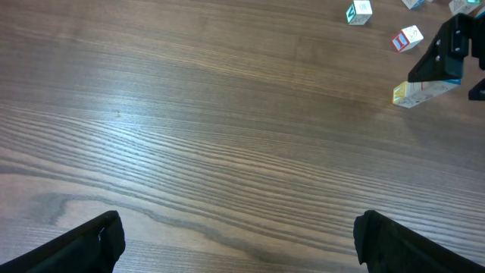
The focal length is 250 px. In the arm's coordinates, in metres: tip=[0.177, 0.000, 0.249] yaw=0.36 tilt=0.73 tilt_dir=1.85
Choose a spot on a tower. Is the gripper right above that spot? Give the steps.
Tower: at (416, 93)
Going straight down, the gripper lands at: (227, 210)
Gap right in the image ≈ 0.286 m
Gap up in the image ≈ 0.175 m
Image right, in the arm's axes = (cos(yaw), sin(yaw)) = (cos(0.36), sin(0.36)) = (0.936, 0.352)
Image up, in the arm's axes = (-sin(yaw), cos(yaw)) = (-0.352, 0.936)
Move = gap right × image right + gap up × image up = 0.286 × (0.936, 0.352) + 0.175 × (-0.352, 0.936) = (0.206, 0.264) m
New position = tip + move = (0.177, 0.000) + (0.206, 0.264) = (0.383, 0.264) m
Length of the move = √(0.206² + 0.264²) = 0.335 m
Lined up (within 0.02 m)? 0.335 ≥ 0.02, so no
